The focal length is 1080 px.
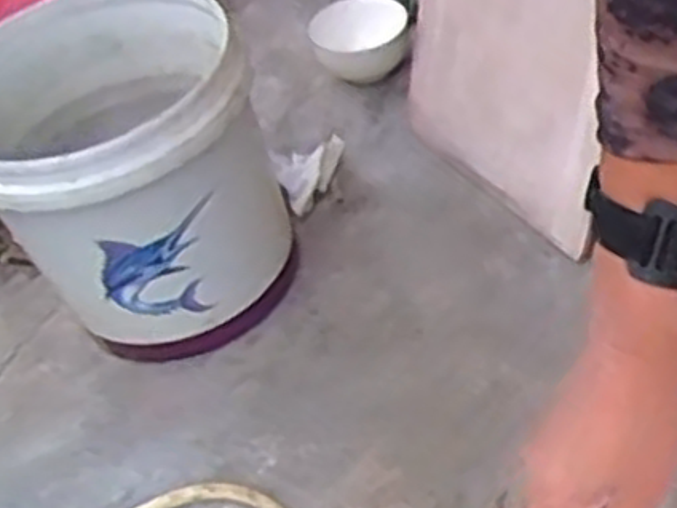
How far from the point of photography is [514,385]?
973 millimetres

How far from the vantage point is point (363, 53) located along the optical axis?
127.8 centimetres

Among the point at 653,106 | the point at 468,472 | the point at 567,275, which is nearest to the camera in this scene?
the point at 653,106

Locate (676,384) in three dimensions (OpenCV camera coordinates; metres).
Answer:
(0.147, 0.057, 0.456)

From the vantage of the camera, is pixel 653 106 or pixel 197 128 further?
pixel 197 128

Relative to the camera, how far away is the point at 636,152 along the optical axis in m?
0.433

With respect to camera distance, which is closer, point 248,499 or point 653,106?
point 653,106

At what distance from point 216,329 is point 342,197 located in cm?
22.5

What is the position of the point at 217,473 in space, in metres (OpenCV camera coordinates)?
(-0.103, 0.190, 0.957)

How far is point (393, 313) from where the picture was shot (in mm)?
1040

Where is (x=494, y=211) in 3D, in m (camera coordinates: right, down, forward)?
(0.159, -0.043, 1.104)

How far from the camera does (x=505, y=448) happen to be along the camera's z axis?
91.3cm

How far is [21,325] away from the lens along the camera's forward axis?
3.803 ft

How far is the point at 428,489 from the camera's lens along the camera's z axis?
2.974 feet

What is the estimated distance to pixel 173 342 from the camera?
105.4 centimetres

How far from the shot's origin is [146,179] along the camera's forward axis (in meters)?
0.898

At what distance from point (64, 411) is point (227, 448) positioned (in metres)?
0.175

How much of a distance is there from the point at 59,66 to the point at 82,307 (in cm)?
24.1

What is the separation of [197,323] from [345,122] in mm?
371

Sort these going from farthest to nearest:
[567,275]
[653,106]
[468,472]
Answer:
[567,275] → [468,472] → [653,106]

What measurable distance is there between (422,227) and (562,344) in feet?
0.686

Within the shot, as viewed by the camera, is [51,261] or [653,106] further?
[51,261]
